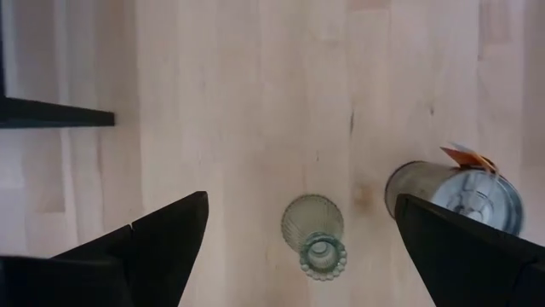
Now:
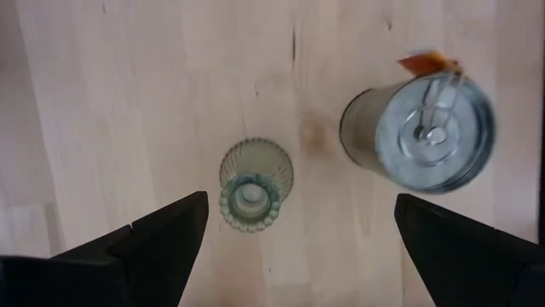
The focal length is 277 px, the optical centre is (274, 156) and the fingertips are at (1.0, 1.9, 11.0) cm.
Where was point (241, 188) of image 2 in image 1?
[314, 244]
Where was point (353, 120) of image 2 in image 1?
[400, 190]
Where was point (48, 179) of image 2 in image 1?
[140, 212]
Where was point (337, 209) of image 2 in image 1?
[378, 261]
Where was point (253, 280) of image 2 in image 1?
out of view
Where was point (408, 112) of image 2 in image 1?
[451, 195]
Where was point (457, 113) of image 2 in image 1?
[491, 200]
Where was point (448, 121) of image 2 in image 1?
[484, 205]
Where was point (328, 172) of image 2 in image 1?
[372, 229]
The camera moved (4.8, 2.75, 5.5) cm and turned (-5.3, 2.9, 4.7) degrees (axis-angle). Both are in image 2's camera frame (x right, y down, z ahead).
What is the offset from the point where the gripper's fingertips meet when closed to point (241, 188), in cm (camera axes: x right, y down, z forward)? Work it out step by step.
Same point in image 1: (314, 244)
Lens distortion: small
With the camera's turn undone = (314, 244) rotated by (5.3, -2.9, -4.7) degrees = (305, 213)
Parallax in x = 305 − 241 = 64 px
Pixels from centre = 305 − 274 = 31 px
Depth = (focal length × move right − pixels from centre × move ahead) / parallax = (277 × 4.8 − 31 × 5.5) / 64 = (1329.6 − 170.5) / 64 = 1159.1 / 64 = 18.1 cm
Right of the camera = (x − centre x) × depth / focal length = (241 − 274) × 18.1 / 277 = -2.2 cm
Down from the camera = (y − centre y) × depth / focal length = (188 − 156) × 18.1 / 277 = 2.1 cm
From the fingertips = (right, down, depth) − fingertips = (-2.2, 2.1, 18.1) − (1.0, 1.9, 11.0) = (-3.2, 0.2, 7.1) cm
Would closing now pinch that exact spot? no
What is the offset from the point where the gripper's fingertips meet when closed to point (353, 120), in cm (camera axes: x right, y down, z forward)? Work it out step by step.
Same point in image 1: (400, 190)
Lens distortion: small
With the camera's turn undone = (400, 190) rotated by (5.3, -2.9, -4.7) degrees = (384, 154)
Parallax in y = 154 − 120 = 34 px
Pixels from centre = 154 − 156 = -2 px
Depth = (focal length × move down − pixels from centre × move ahead) / parallax = (277 × 2.75 − (-2) × 5.5) / 34 = (761.75 − (-11)) / 34 = 772.75 / 34 = 22.7 cm
Right of the camera = (x − centre x) × depth / focal length = (353 − 274) × 22.7 / 277 = 6.5 cm
Down from the camera = (y − centre y) × depth / focal length = (120 − 156) × 22.7 / 277 = -3.0 cm
From the fingertips = (right, down, depth) − fingertips = (6.5, -3.0, 22.7) − (1.0, 1.9, 11.0) = (5.5, -4.9, 11.7) cm
Would closing now pinch that exact spot? no
